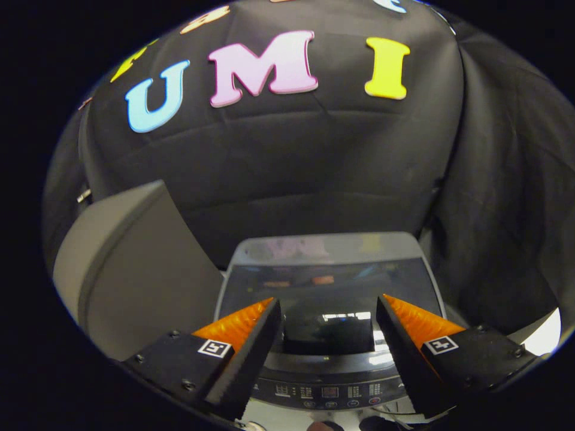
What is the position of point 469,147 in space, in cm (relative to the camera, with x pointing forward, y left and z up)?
(45.2, -65.8, 31.7)

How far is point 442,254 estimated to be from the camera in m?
0.679

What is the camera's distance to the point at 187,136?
0.610 metres

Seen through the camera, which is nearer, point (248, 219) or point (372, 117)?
point (372, 117)

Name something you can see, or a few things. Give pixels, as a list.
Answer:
- control panel [327,392]
- washing machine [324,365]

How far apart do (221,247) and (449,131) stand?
1196 mm

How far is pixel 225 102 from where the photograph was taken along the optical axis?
539 millimetres

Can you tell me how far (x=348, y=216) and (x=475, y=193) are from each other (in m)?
0.552

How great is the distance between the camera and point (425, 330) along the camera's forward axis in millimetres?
74

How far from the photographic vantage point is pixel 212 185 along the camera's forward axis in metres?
0.735

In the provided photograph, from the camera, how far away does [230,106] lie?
0.550 meters

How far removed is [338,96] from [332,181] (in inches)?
14.30

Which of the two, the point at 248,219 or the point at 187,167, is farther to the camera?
the point at 248,219

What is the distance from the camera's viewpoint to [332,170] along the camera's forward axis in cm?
68.2

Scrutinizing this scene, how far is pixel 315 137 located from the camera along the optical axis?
2.015ft

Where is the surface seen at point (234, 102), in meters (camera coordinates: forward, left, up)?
(0.541, 0.203, 0.433)

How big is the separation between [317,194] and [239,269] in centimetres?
47.5
